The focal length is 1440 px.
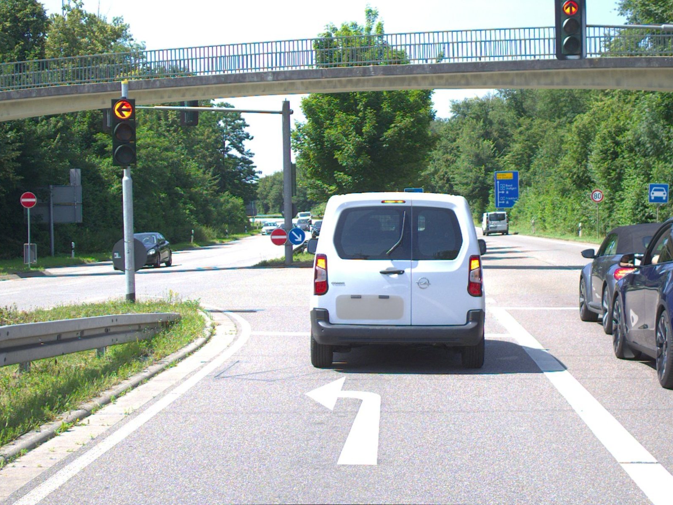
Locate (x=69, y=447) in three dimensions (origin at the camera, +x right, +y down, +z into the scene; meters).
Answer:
(-1.79, 1.29, 9.66)

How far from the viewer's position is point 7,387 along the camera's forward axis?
1168 centimetres

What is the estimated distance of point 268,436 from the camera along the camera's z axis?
33.6 feet

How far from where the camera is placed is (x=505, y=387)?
13.3 m

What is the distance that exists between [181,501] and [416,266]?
21.8 ft

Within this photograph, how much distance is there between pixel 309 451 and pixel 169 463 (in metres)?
1.06

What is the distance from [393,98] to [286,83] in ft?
31.6

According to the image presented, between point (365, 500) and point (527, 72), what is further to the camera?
point (527, 72)

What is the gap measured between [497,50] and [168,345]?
1156 inches

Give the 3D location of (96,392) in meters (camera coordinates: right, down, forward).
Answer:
(-1.97, 1.14, 11.83)

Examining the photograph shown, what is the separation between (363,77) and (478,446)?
36978 millimetres

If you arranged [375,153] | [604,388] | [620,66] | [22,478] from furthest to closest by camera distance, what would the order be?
[375,153]
[620,66]
[604,388]
[22,478]

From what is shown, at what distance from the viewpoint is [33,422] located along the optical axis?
10146 mm

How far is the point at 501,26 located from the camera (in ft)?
144

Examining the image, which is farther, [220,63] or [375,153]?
[375,153]

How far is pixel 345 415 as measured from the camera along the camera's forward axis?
11.3 metres

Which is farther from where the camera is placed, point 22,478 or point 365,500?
point 22,478

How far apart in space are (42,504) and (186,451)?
5.98ft

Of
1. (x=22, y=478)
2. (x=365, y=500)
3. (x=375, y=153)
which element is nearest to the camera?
(x=365, y=500)

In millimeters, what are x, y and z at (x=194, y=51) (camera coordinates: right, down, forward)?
(-4672, -6570, 47416)

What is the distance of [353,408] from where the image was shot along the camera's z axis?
38.3 feet

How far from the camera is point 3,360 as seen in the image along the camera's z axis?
10.5 m

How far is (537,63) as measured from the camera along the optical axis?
43.3 m
